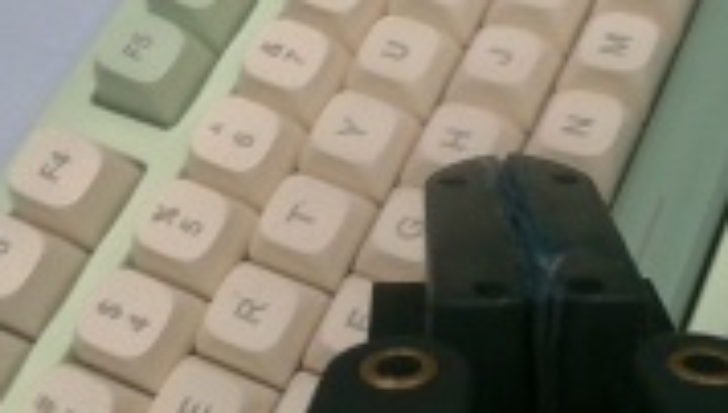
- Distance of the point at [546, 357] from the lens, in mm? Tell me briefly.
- The distance between the lens and the point at [546, 357] is 83 mm.
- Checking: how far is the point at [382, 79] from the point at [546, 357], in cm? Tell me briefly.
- Straight-line distance, the point at [382, 79] to the point at [546, 357]: 9.4 cm.
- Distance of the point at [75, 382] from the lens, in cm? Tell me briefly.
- The estimated depth of the point at [75, 382] from the camera is 14.6 cm.
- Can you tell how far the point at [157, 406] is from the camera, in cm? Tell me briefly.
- The depth of the point at [157, 406] is 14.4 cm.
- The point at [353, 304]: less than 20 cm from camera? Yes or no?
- yes
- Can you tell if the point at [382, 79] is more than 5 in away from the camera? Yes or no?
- yes
